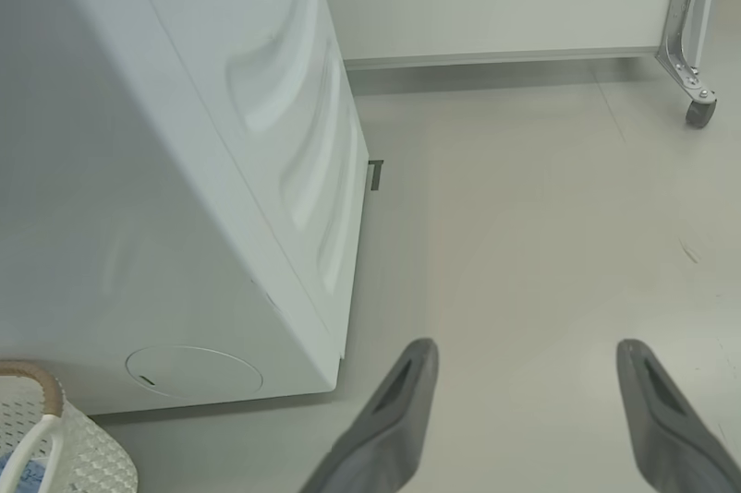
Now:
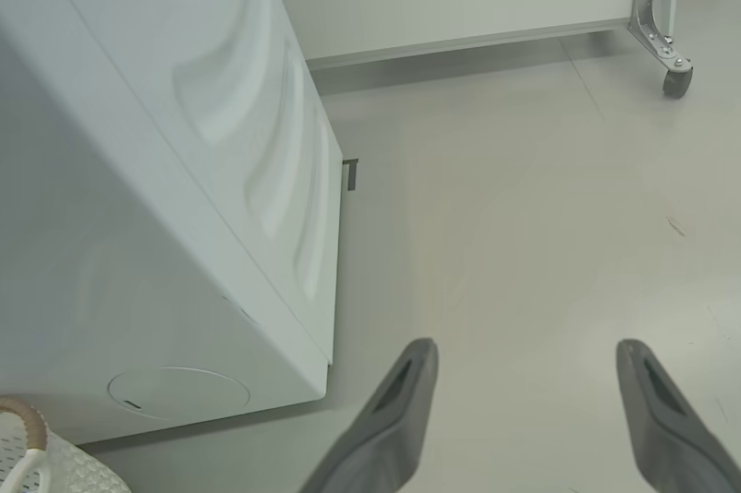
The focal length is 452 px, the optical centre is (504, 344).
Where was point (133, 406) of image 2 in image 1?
[147, 382]
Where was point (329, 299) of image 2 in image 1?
[346, 294]
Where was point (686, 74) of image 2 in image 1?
[710, 105]
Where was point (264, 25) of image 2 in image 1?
[309, 24]
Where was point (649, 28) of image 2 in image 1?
[677, 58]
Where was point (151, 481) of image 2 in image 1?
[155, 458]
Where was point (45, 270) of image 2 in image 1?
[84, 241]
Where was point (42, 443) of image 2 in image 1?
[58, 410]
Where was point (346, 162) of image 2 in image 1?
[372, 163]
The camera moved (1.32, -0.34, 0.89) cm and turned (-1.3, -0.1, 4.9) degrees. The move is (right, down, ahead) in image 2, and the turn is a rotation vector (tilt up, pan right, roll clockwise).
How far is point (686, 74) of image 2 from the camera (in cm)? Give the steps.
Same point in image 1: (710, 105)
Lens distortion: small
Corrected for the turn = (710, 105) rotated by (1.3, 0.1, -4.9) degrees = (692, 74)
Parallax in x = 692 - 686 = 6 px, too small to triangulate
Depth ≈ 80.7 cm
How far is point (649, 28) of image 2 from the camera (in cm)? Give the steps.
Same point in image 1: (677, 58)
Lens distortion: small
Corrected for the turn = (677, 58) rotated by (1.3, 0.1, -4.9) degrees = (655, 29)
Parallax in x = 655 - 649 = 6 px, too small to triangulate
Depth ≈ 87.9 cm
